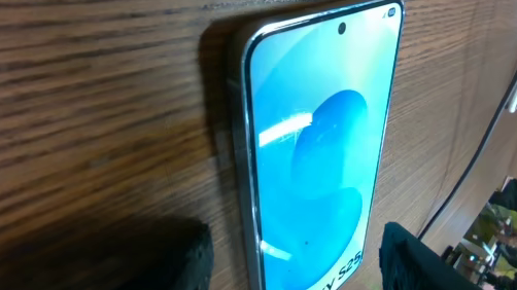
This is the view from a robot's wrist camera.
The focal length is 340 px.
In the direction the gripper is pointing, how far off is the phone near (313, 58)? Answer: Approx. 15 mm.
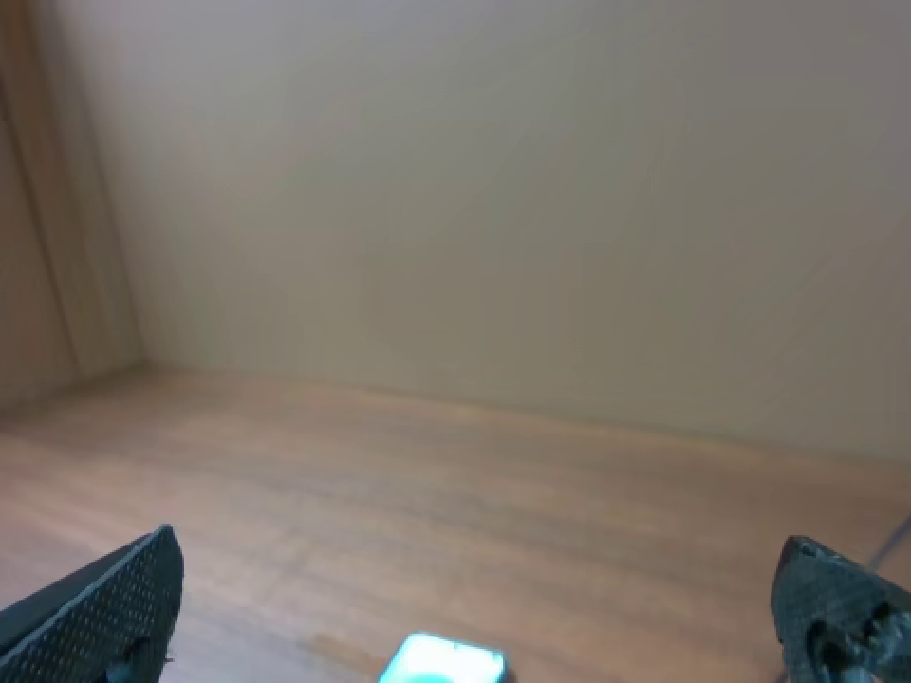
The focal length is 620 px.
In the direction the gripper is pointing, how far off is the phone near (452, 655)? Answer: Approx. 187 mm.
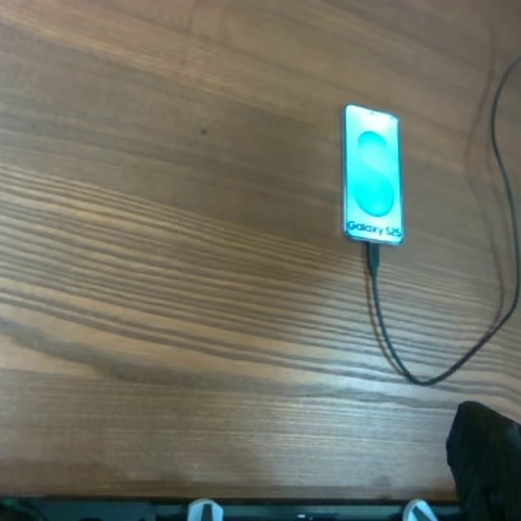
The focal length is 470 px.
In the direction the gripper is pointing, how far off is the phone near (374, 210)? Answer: Approx. 379 mm.
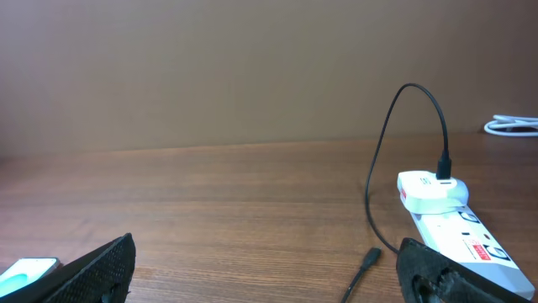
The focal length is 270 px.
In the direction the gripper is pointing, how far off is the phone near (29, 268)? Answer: Approx. 188 mm.
